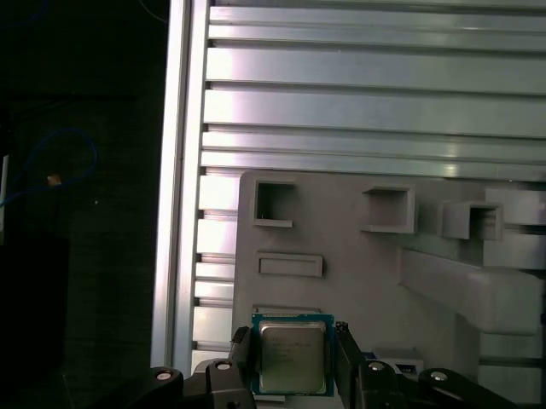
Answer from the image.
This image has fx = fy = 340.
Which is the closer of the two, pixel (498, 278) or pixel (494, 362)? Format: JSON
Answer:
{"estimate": "pixel (498, 278)"}
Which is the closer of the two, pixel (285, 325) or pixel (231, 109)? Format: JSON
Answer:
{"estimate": "pixel (285, 325)"}
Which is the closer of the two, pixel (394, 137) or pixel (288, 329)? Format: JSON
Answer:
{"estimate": "pixel (288, 329)"}
